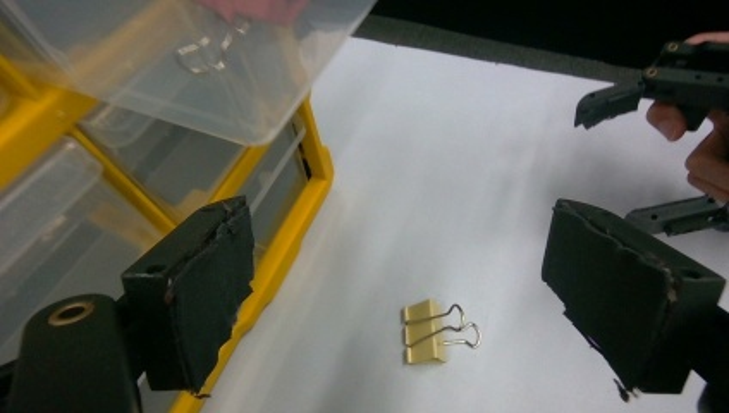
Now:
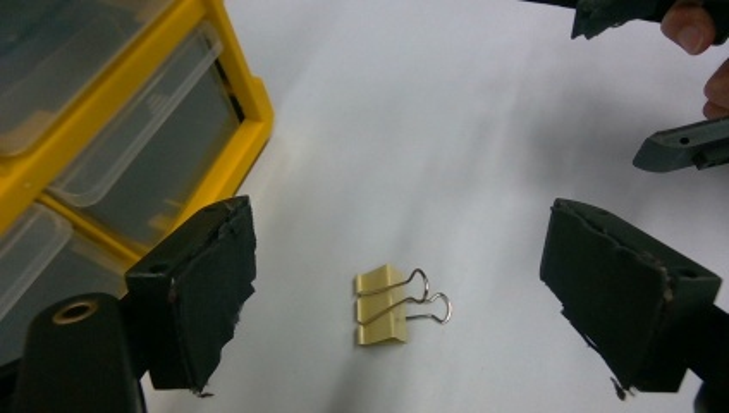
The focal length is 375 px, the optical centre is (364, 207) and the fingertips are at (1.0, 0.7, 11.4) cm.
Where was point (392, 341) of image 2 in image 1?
[434, 361]
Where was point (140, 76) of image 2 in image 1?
[254, 160]
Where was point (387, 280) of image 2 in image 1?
[430, 311]
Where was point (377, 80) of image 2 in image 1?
[415, 140]
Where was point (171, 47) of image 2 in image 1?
[274, 136]
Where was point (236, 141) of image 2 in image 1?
[305, 196]
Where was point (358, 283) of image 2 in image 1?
[405, 313]
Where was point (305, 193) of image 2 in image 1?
[358, 237]
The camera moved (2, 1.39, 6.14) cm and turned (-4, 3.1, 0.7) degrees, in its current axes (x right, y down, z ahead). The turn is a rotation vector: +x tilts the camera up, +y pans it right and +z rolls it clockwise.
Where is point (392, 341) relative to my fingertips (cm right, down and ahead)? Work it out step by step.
Match in image 1: (434, 361)
Lens distortion: small
With the camera's turn undone = (434, 361) rotated by (4, -3.1, -0.7) degrees = (413, 329)
Shift in x = 413 - 392 = 21 px
Pixels from centre = 413 - 364 = 49 px
Depth = (focal length × move right - pixels from centre × move ahead) / shift = (375 × 2 - 49 × 6.14) / 21 = (750 - 300.86) / 21 = 449.14 / 21 = 21.4 cm
Right of the camera = (x - centre x) × depth / focal length = (392 - 364) × 21.4 / 375 = 1.6 cm
Down from the camera = (y - centre y) × depth / focal length = (341 - 207) × 21.4 / 375 = 7.6 cm
Offset = (right, down, depth) - fingertips = (1.6, 7.6, 21.4) - (1.0, 0.7, 11.4) = (0.6, 6.9, 10.0) cm
Would the fingertips close on that exact spot? no
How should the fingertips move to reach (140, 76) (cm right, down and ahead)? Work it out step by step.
Match in image 1: (254, 160)
Lens distortion: small
With the camera's turn undone = (254, 160) rotated by (4, -3.1, -0.7) degrees = (229, 134)
Shift in x = 229 - 140 = 89 px
Pixels from centre = 229 - 364 = -135 px
Depth = (focal length × move right - pixels from centre × move ahead) / shift = (375 × 2 - (-135) × 6.14) / 89 = (750 - (-828.9)) / 89 = 1578.9 / 89 = 17.7 cm
Right of the camera ≈ -10.7 cm
Down from the camera ≈ -6.3 cm
Offset = (right, down, depth) - fingertips = (-10.7, -6.3, 17.7) - (1.0, 0.7, 11.4) = (-11.7, -7.0, 6.3) cm
Would the fingertips close on that exact spot? no
